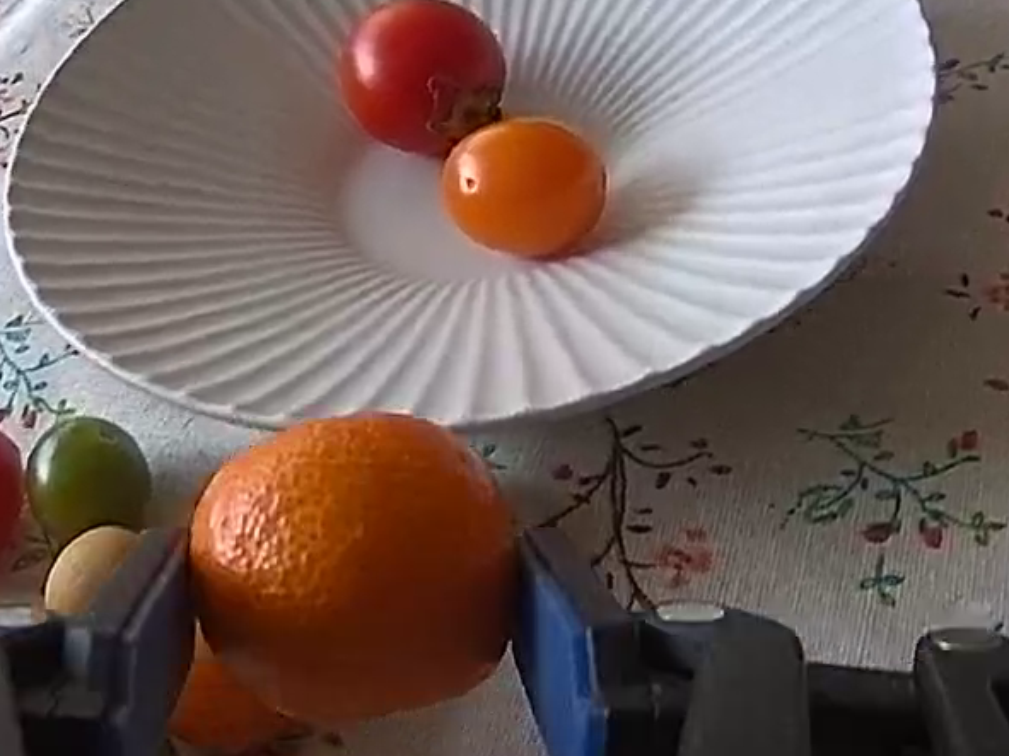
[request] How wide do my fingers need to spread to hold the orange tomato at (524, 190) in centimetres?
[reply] 3.4
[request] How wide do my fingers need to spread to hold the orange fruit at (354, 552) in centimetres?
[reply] 3.4
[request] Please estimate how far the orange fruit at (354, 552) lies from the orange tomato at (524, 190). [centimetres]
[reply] 15.0
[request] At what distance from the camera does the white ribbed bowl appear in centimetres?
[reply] 29.3
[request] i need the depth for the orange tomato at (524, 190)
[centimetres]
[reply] 26.3
